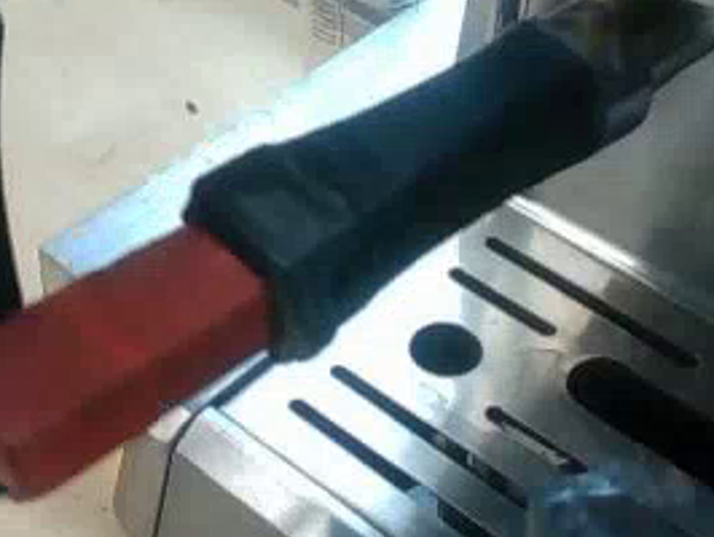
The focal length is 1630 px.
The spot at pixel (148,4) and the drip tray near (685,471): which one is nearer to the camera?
drip tray near (685,471)
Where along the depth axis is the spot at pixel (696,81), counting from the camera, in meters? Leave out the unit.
0.40
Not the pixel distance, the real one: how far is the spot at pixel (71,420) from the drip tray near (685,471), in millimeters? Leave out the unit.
209
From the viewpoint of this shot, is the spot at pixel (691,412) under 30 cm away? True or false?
false
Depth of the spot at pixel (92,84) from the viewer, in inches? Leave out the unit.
23
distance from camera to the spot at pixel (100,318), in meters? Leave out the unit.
0.23
